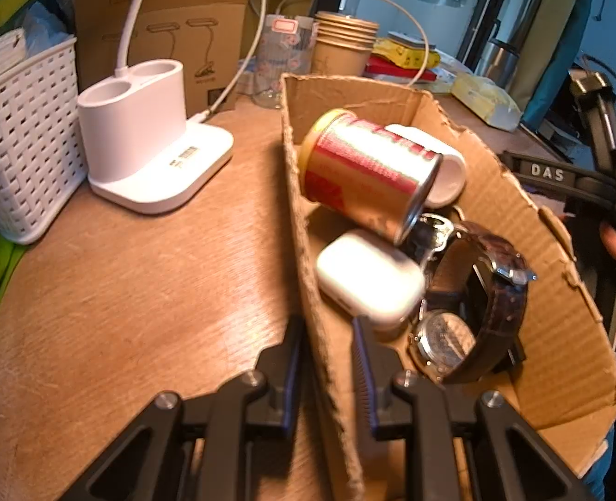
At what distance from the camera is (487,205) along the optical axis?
152mm

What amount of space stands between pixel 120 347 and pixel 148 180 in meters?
0.110

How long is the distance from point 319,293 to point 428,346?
0.062m

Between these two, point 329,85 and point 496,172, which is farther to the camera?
point 329,85

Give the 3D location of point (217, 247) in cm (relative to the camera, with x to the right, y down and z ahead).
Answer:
(-5.2, -0.2, 15.7)

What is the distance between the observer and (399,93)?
20.4 cm

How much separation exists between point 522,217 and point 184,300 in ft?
0.619

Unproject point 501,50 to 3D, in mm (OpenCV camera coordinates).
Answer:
(429, -461, 409)

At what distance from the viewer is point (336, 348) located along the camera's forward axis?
128mm

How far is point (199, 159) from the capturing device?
0.186 metres

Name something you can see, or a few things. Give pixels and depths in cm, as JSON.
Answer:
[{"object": "cardboard box", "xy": [555, 326], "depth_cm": 9.8}]

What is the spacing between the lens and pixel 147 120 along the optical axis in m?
0.157

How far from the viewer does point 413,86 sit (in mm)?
413

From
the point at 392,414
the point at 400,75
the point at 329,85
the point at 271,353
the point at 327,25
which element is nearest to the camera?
the point at 392,414

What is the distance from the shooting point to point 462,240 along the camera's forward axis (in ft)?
0.389

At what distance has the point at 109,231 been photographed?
151 mm

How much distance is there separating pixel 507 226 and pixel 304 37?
0.798ft

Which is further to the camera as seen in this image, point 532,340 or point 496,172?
point 496,172
